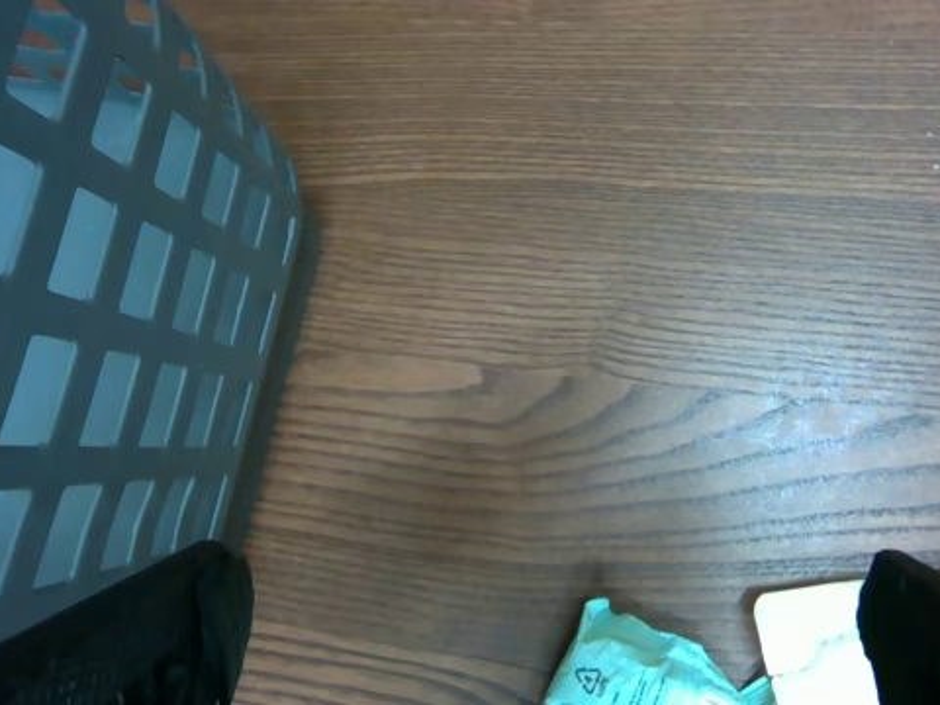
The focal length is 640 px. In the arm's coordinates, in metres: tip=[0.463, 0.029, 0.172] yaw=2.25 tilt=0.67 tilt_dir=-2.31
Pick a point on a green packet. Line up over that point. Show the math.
Green packet: pixel (633, 664)
Going straight down, the gripper lands at: (596, 518)
Error right in the image ~ 0.014 m
Error up in the image ~ -0.051 m
Image right, in the arm's axes = (cos(yaw), sin(yaw)) = (cos(2.25), sin(2.25)) = (-0.628, 0.778)
Image up, in the arm's axes = (-sin(yaw), cos(yaw)) = (-0.778, -0.628)
Move = error right * image right + error up * image up = 0.014 * (-0.628, 0.778) + (-0.051) * (-0.778, -0.628) = (0.031, 0.043) m
New position = tip + move = (0.463, 0.029) + (0.031, 0.043) = (0.494, 0.072) m
Length of the move = sqrt(0.031**2 + 0.043**2) = 0.053 m
Lined up to begin with (within 0.02 m)? 0.053 >= 0.02, so no
